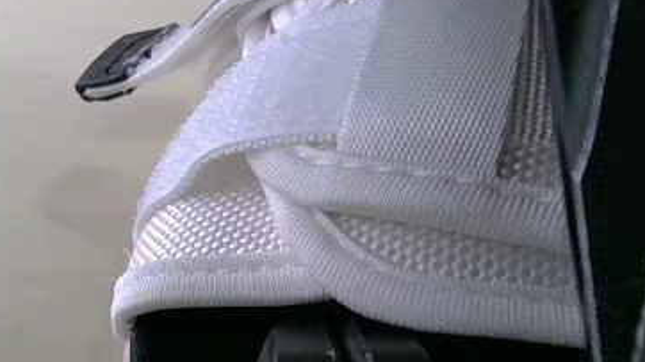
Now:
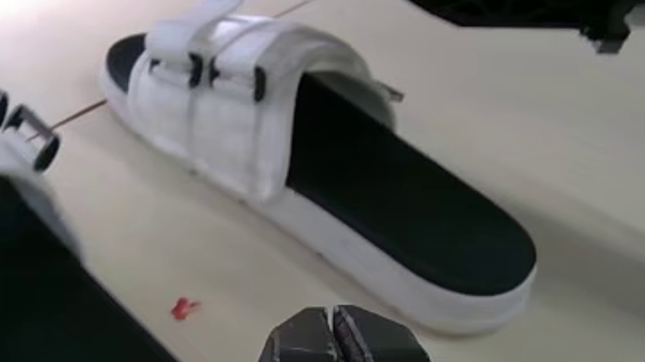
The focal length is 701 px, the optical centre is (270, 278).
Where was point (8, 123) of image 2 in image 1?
out of view
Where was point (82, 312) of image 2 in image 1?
out of view
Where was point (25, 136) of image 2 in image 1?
out of view
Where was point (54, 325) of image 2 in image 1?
out of view
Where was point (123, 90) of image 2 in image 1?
out of view
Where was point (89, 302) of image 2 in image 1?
out of view
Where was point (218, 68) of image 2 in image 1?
out of view
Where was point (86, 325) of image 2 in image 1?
out of view
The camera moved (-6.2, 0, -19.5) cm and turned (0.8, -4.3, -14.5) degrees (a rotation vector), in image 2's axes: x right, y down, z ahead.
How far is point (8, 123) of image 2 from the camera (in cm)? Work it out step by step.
Match in image 1: out of view, so can't triangulate
Depth by eye: about 25.4 cm
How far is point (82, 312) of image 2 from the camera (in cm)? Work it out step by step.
Match in image 1: out of view, so can't triangulate
Depth by eye: about 24.5 cm
